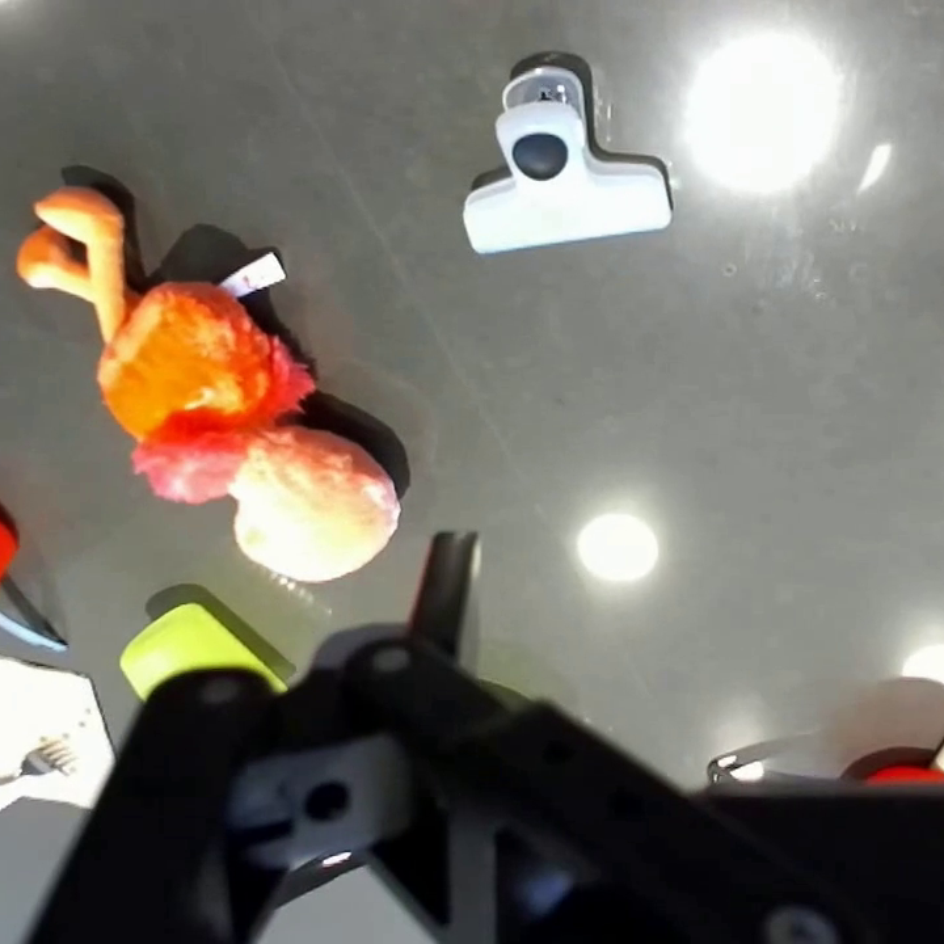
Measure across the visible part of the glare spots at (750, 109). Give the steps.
Real size ≈ 6.1 cm
Edge pixels: (686, 99), (838, 124)
Apparent size = √((838 − 686)² + (124 − 99)²) = 154 px
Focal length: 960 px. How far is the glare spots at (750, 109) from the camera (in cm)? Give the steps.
Distance = focal length × real size / apparent size = 960 × 6.1 / 154 = 38.0 cm
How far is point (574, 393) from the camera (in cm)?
47.6
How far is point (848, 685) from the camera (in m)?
0.55
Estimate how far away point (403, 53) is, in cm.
40.0
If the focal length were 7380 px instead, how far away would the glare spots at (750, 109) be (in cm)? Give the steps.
Distance = focal length × real size / apparent size = 7380 × 6.1 / 154 = 292.3 cm
